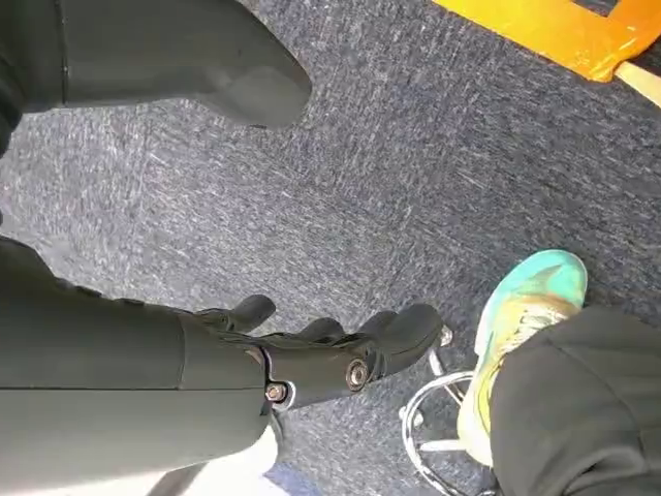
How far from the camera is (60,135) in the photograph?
89.4 cm

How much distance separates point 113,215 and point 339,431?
66.6 cm

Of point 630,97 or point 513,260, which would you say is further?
point 513,260

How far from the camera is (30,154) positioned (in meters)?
0.954

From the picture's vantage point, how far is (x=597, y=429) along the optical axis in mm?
212

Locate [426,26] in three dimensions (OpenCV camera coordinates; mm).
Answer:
(118, -275, 557)

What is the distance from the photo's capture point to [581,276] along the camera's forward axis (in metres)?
0.587

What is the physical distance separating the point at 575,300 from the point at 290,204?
43.9cm

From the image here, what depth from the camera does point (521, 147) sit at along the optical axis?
1.888ft

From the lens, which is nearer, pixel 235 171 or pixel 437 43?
pixel 437 43

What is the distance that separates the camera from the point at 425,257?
0.694m

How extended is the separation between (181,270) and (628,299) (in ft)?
2.550

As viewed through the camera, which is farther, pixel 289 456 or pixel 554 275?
pixel 289 456

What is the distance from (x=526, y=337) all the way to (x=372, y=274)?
27.9 centimetres

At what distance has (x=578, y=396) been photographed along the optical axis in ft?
0.810

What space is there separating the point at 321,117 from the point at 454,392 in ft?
1.508

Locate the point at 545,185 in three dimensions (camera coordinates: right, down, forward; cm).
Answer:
(27.7, -8.1, 58.3)

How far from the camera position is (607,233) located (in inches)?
22.80

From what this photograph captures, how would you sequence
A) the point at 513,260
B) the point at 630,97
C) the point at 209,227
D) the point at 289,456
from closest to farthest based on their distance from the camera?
1. the point at 630,97
2. the point at 513,260
3. the point at 209,227
4. the point at 289,456

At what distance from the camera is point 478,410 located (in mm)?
530

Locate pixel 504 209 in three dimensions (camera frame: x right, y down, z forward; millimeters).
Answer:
(237, -53, 617)

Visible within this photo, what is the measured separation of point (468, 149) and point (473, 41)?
0.430ft

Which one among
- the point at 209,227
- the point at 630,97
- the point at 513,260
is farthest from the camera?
the point at 209,227
